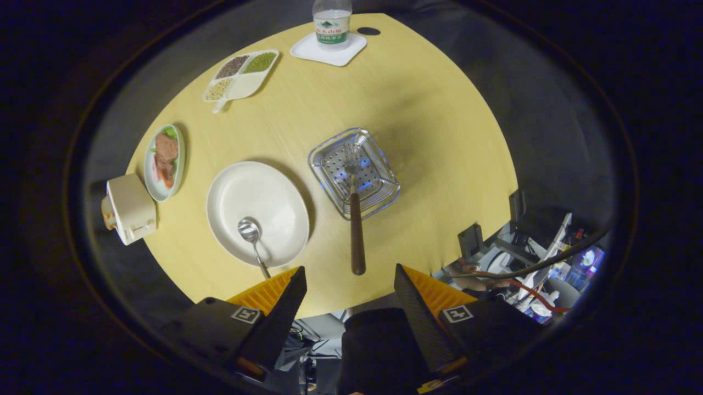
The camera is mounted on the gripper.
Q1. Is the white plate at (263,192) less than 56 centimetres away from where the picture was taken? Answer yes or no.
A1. yes

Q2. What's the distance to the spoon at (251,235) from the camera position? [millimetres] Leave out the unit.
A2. 281

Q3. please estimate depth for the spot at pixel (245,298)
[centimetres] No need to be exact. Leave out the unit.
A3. 8

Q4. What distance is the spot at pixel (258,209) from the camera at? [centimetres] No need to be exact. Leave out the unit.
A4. 28

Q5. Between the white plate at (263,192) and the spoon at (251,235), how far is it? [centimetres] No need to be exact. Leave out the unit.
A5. 9

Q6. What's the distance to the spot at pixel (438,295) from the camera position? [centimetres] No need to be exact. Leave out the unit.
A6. 9

